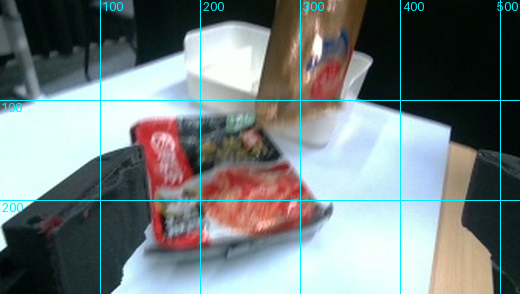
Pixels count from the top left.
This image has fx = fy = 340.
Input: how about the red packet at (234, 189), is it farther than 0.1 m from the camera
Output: yes
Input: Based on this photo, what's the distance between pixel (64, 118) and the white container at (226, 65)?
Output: Estimated: 0.220 m.
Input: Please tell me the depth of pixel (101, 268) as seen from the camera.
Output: 0.070 m.
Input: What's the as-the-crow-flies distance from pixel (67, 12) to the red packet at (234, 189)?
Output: That's roughly 2.478 m.
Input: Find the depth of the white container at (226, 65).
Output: 0.492 m from the camera.
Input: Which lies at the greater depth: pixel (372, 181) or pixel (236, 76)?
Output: My answer is pixel (236, 76).
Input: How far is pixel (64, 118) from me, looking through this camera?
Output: That's 0.422 m.
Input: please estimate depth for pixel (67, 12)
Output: Roughly 2.237 m.
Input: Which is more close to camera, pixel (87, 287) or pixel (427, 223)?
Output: Pixel (87, 287), it seems.
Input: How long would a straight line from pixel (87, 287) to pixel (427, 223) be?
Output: ~0.332 m
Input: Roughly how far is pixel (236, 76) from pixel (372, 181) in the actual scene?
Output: About 0.263 m apart.
